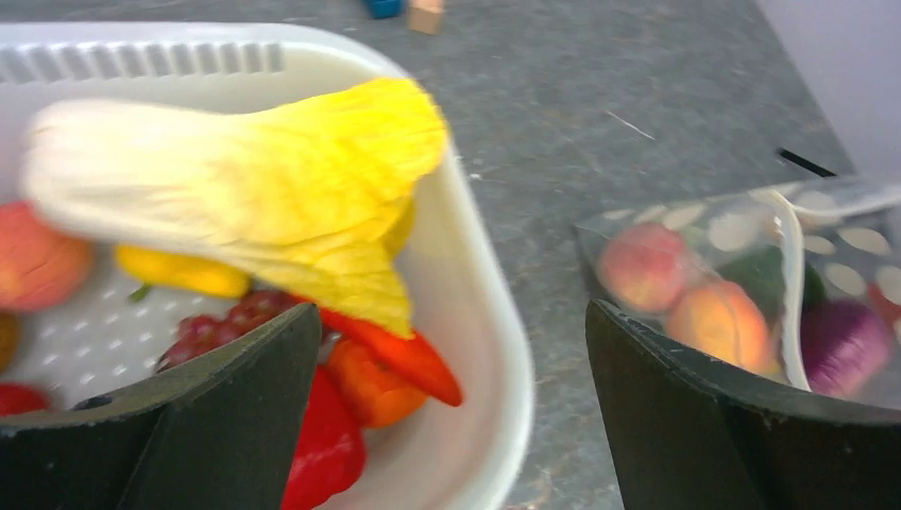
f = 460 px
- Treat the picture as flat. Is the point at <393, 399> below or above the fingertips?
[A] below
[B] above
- [A]
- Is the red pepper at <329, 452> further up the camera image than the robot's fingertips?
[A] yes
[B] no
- [B]
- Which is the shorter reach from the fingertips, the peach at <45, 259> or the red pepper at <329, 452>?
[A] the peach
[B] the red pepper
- [B]
